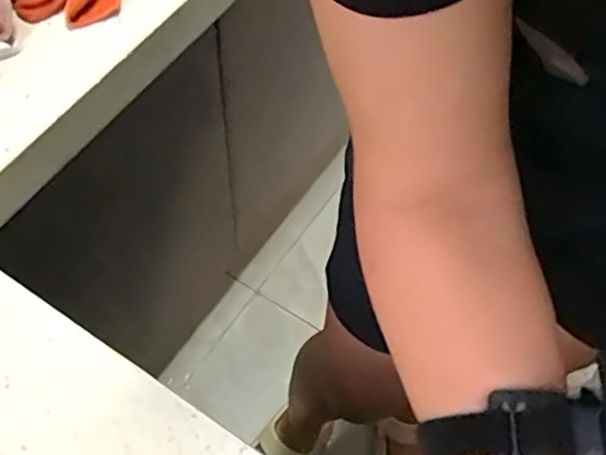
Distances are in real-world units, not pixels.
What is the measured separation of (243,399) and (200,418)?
0.850m

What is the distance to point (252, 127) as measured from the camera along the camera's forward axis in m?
0.994

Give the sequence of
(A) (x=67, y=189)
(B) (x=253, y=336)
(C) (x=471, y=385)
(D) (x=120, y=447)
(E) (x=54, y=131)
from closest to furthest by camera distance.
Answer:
(C) (x=471, y=385) → (D) (x=120, y=447) → (E) (x=54, y=131) → (A) (x=67, y=189) → (B) (x=253, y=336)

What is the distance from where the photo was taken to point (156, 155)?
0.793 metres

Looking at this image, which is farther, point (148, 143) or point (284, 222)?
point (284, 222)

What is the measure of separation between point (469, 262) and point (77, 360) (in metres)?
0.275

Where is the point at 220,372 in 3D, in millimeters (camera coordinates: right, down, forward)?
(-163, 285, 1229)

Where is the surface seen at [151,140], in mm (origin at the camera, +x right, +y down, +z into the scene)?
(-184, -105, 764)

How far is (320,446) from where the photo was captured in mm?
1128

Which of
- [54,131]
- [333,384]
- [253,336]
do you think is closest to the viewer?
[54,131]

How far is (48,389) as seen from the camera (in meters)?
0.418

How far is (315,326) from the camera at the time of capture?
4.336ft

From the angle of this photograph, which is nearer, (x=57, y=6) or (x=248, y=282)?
(x=57, y=6)

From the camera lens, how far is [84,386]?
1.381ft

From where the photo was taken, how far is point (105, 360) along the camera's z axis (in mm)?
431

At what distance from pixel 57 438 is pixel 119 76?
0.338 meters

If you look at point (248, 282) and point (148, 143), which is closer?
point (148, 143)

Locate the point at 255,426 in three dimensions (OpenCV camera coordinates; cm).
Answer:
(-9.3, 39.0, 122.8)

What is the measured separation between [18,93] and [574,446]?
504 millimetres

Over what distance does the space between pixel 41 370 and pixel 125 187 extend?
378 millimetres

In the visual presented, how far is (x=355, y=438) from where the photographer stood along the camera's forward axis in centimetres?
116.4

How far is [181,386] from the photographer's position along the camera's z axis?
1194 millimetres

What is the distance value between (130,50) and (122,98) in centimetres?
4.5
